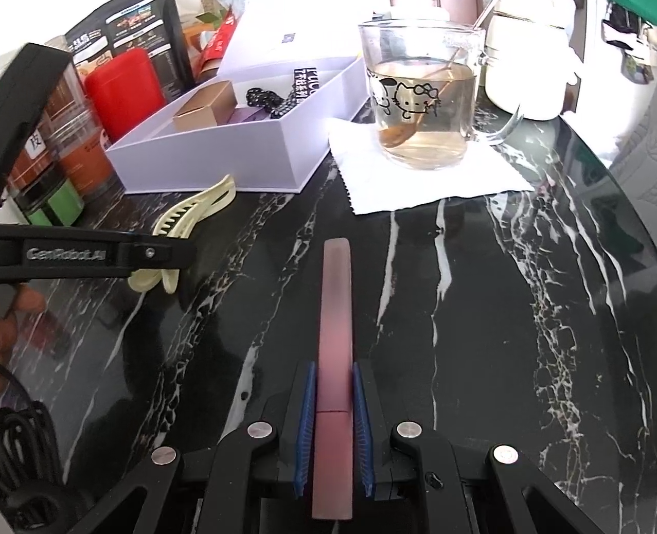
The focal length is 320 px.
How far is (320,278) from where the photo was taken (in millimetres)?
169

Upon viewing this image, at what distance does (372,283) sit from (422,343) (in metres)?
0.042

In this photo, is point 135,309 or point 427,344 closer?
point 427,344

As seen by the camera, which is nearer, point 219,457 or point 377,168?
point 219,457

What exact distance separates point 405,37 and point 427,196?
0.347 ft

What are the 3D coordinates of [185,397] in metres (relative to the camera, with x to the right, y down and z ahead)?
(-0.070, 0.062, 0.132)

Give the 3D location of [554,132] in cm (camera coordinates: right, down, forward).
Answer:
(24.4, -15.1, 25.8)

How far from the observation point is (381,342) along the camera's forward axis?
13.7 cm

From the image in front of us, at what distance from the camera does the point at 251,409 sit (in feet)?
0.410

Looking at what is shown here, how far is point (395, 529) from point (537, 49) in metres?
0.387

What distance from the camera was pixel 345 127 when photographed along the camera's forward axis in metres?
0.270

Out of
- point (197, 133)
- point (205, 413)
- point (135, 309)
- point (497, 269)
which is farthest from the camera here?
point (197, 133)

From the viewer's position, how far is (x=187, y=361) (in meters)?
0.146

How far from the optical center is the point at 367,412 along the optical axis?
83 mm

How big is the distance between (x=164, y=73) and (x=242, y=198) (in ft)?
1.172

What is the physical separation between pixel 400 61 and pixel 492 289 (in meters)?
0.144

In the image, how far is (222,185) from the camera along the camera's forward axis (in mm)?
224

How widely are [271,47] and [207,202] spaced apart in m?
0.297

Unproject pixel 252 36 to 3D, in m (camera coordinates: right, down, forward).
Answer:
(-0.114, -0.347, 0.374)

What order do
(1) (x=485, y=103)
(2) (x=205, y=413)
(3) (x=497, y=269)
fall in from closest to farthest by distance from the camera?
(2) (x=205, y=413), (3) (x=497, y=269), (1) (x=485, y=103)

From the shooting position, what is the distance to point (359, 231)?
0.189m

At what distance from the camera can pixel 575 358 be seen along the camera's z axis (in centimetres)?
11.1
